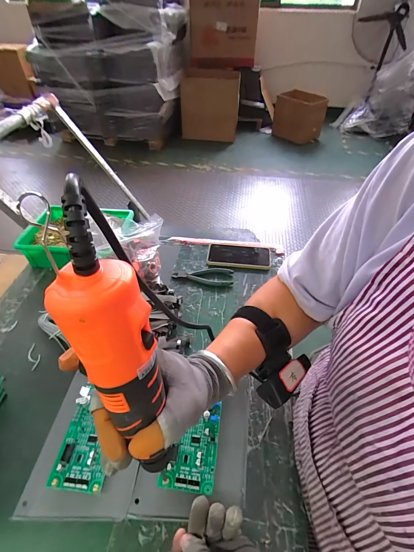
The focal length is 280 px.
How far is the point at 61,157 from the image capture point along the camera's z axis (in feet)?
7.71

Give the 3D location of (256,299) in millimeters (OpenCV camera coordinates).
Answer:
(60, 29, 342)

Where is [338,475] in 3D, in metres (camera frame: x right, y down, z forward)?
(0.135, 0.206, 0.292)

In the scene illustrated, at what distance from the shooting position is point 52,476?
336 millimetres

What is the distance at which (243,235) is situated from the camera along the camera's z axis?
1618 millimetres

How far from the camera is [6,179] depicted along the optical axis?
2196 millimetres

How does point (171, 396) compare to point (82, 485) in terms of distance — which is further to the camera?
point (82, 485)

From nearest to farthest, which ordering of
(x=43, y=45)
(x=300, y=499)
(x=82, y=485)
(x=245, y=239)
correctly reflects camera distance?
1. (x=82, y=485)
2. (x=300, y=499)
3. (x=245, y=239)
4. (x=43, y=45)

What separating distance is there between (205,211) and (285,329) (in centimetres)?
219.7

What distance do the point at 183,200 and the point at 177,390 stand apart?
2.35 metres

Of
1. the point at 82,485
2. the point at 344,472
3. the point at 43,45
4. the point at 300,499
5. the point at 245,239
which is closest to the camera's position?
the point at 344,472

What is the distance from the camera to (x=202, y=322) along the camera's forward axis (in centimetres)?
59.4

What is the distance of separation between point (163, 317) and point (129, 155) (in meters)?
2.54

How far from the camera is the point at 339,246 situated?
27.3 centimetres

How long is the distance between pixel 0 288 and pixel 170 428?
72.5 cm

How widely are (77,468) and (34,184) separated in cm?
254.0

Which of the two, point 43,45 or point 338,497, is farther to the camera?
point 43,45

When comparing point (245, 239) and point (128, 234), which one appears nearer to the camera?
point (128, 234)

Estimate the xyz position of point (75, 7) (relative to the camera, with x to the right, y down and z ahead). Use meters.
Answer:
(-0.935, -1.911, 2.015)

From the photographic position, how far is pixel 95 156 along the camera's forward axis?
139.9 cm

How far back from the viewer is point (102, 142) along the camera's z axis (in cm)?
255.1

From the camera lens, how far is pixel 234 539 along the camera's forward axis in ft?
0.91

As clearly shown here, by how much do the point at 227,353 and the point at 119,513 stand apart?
0.23m
